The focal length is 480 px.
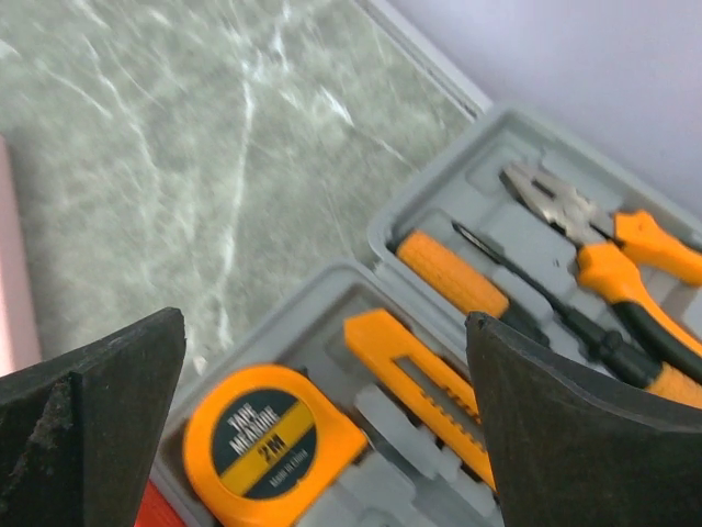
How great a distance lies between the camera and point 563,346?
211 millimetres

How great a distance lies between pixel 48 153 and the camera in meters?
0.260

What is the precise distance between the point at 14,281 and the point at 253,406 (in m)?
0.128

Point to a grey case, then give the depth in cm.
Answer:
(417, 220), 23.6 cm

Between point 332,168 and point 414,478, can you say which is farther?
point 332,168

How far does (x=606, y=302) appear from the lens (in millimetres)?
220

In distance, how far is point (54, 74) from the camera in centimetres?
28.2

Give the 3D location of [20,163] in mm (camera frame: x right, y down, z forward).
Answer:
(-183, -56, 257)

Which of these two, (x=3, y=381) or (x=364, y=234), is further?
(x=364, y=234)

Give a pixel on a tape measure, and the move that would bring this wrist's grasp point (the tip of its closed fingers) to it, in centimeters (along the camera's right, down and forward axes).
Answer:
(269,445), offset (-2.2, 5.1, 3.1)

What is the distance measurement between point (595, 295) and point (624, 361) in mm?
32

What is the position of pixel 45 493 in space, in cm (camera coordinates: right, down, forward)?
(-5.2, 3.9, 7.9)

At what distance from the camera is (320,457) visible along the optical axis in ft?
0.589

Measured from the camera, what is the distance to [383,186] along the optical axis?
25.8 centimetres

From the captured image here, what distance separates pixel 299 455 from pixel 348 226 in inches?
4.54

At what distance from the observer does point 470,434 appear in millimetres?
189

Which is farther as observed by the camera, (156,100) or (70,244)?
(156,100)

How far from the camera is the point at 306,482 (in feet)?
0.577

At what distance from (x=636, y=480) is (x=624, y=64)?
23.1 cm
